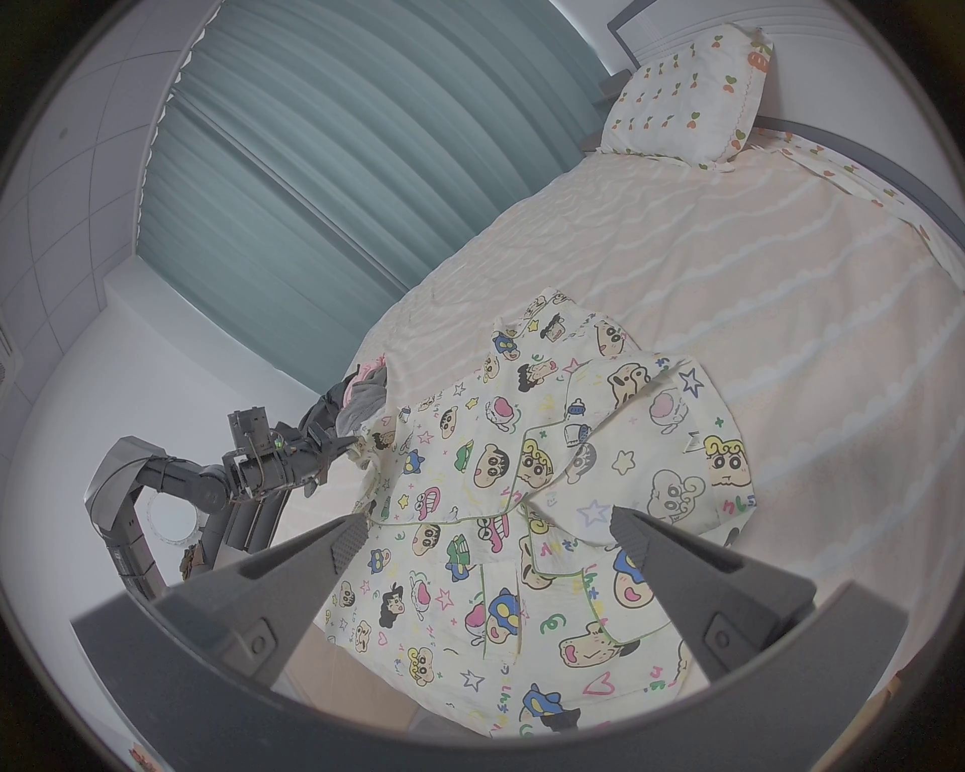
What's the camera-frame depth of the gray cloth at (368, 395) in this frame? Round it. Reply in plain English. From the lens, the gray cloth at (368, 395) is about 25 inches away.
